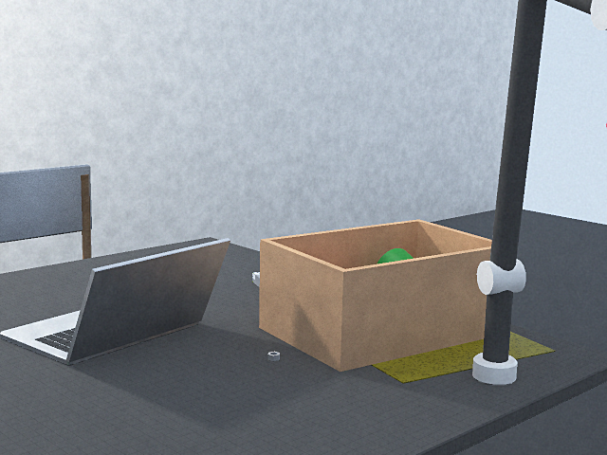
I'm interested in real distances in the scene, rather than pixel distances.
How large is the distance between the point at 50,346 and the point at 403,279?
61.2 centimetres

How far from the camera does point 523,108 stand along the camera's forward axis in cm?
137.2

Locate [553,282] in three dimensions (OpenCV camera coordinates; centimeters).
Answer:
(130.1, 28.9, 480.6)

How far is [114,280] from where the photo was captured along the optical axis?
1481 millimetres

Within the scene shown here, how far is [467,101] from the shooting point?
6281 mm

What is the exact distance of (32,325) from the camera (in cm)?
168.2

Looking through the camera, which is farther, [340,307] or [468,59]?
[468,59]

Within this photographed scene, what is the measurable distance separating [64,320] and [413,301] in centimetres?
64.7

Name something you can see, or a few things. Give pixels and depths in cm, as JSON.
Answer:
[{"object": "laptop", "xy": [129, 305], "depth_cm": 155.0}]

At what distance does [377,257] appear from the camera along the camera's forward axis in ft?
6.032

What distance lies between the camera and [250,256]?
89.14 inches

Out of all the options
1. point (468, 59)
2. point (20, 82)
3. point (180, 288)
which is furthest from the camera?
point (468, 59)

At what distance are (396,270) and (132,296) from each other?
0.444m

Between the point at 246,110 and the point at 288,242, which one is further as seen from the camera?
the point at 246,110

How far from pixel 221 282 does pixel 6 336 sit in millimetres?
531

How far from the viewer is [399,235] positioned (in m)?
1.861

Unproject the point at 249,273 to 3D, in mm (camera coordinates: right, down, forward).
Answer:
(-122, 105, 2110)

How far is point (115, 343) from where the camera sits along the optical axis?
1.583 m
